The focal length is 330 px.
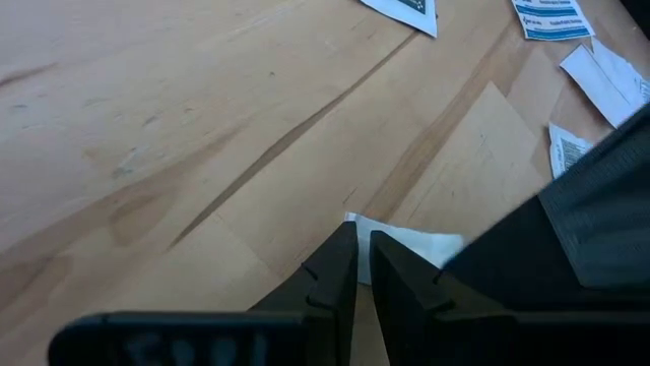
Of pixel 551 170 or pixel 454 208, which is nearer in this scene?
pixel 454 208

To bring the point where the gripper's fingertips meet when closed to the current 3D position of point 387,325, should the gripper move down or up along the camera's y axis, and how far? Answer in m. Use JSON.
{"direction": "down", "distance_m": 0.017}

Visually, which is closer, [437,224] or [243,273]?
[243,273]

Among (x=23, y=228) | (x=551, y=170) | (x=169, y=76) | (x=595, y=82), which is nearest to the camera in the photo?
(x=23, y=228)

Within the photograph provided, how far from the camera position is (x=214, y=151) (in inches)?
3.84

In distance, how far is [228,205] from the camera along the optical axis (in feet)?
0.312

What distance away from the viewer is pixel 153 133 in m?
0.091

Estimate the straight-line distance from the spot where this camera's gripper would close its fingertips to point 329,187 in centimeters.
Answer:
2.1

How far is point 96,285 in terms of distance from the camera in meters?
0.077

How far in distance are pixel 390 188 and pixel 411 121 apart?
33 mm

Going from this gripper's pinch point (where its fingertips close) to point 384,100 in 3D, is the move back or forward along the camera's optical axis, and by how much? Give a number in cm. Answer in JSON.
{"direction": "forward", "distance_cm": 2.4}

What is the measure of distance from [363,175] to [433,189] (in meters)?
0.033

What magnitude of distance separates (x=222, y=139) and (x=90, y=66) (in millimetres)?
39

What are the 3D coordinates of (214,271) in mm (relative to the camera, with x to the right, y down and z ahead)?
(-31, 23, 89)

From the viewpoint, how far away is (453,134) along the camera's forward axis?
0.147 meters

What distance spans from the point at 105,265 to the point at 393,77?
0.121m

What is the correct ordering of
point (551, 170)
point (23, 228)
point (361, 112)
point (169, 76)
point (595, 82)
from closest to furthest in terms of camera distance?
point (23, 228) < point (169, 76) < point (361, 112) < point (551, 170) < point (595, 82)

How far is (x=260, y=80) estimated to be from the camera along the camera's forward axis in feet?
0.363

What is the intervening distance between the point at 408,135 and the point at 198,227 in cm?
8.8

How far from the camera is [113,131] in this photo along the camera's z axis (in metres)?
0.087

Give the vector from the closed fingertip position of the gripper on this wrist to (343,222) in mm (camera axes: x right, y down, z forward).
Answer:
(-5, -7, 1)

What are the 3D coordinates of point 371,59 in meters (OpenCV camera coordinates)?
(0.018, -0.052, 0.137)

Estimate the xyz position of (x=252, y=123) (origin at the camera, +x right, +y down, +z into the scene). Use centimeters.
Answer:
(-2.4, -2.0, 10.5)

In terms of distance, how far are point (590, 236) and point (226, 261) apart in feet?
0.298

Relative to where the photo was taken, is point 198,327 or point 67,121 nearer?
point 198,327

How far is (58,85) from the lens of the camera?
84mm

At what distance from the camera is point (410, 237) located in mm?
121
